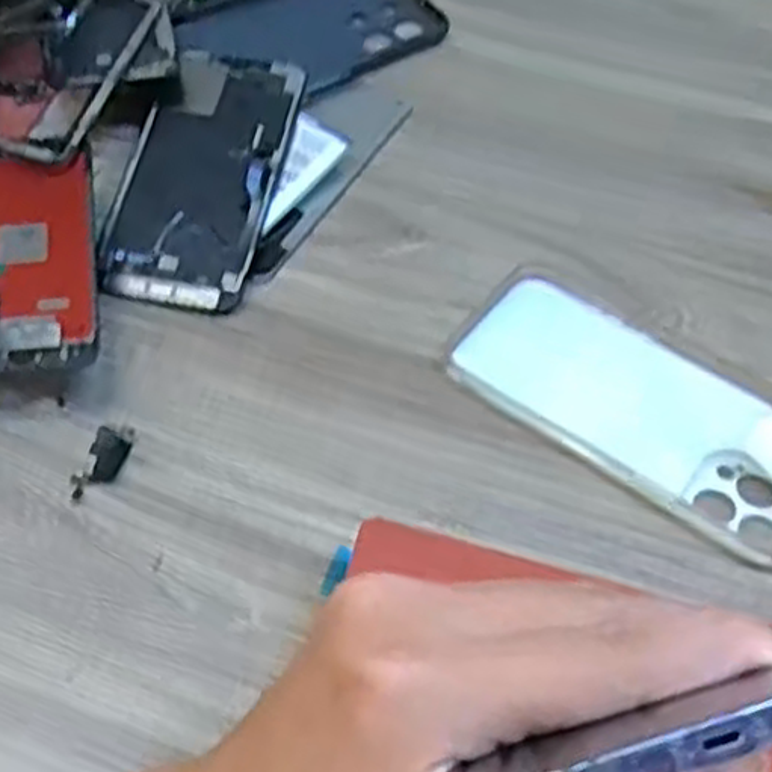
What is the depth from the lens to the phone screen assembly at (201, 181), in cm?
52.2
